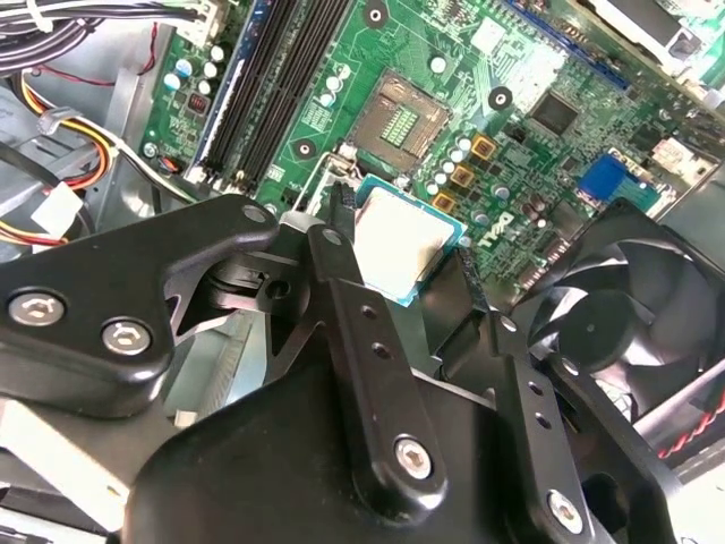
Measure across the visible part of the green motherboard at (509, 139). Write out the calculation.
Real size ≈ 18.9 cm
Endpoints: (318, 67), (674, 202)
Apparent size = sqrt((674 - 318)^2 + (202 - 67)^2) = 381 px
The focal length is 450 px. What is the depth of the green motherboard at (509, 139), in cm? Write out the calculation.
Distance = focal length * real size / apparent size = 450 * 18.9 / 381 = 22.3 cm
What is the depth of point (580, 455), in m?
0.107
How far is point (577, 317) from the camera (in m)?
0.194
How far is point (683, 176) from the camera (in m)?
0.218
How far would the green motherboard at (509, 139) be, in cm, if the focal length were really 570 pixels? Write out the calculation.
Distance = focal length * real size / apparent size = 570 * 18.9 / 381 = 28.3 cm
